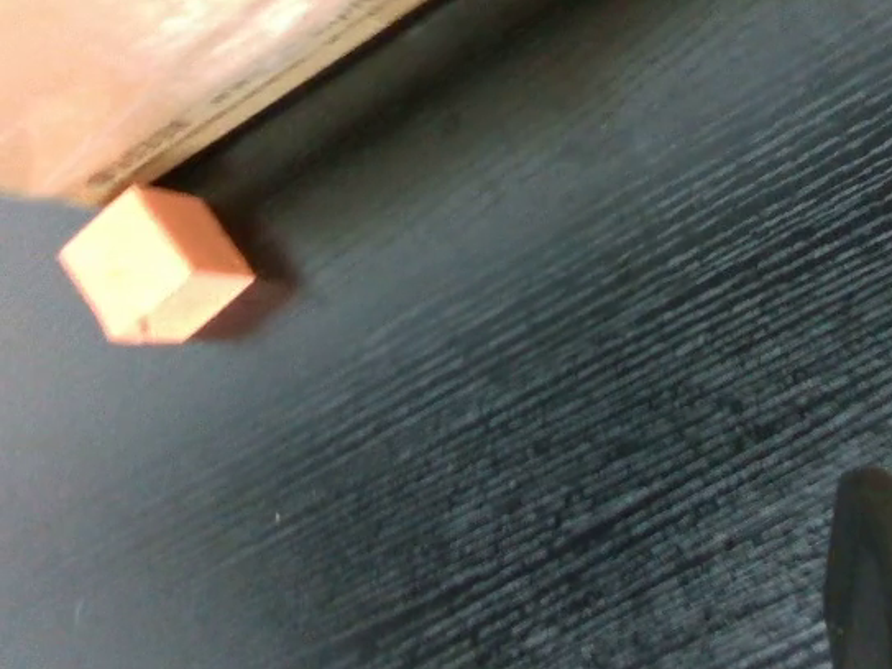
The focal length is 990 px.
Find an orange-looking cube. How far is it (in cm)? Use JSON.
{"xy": [156, 265], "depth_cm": 30.7}
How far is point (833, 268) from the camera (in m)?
0.28
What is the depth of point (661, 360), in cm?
29.5
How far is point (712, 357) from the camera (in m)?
0.29
